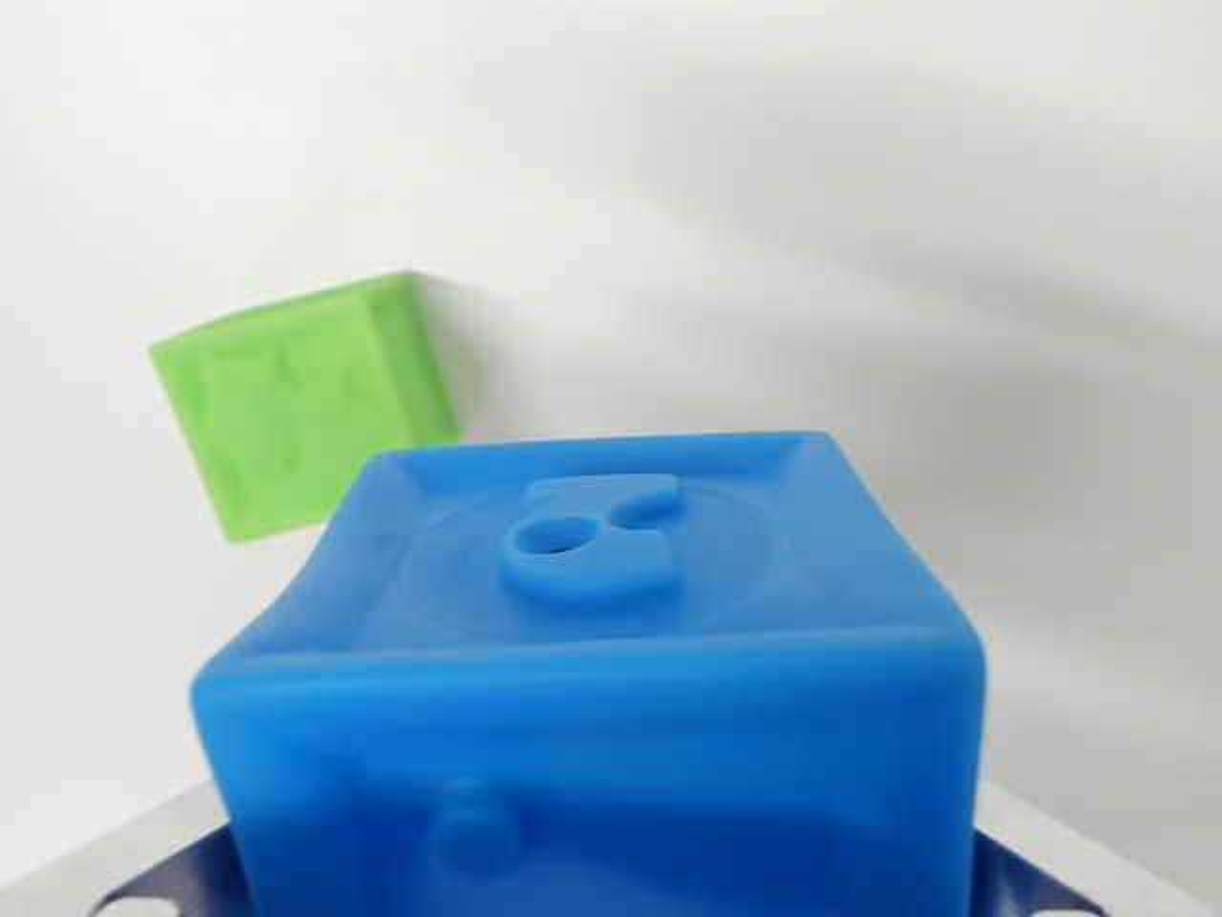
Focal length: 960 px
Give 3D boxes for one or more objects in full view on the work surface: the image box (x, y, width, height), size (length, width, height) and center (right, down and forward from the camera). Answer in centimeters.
1. green rubber block: [151, 275, 305, 266], [6.0, 5.7, 5.4], [-8.1, -1.8, 27.8] cm

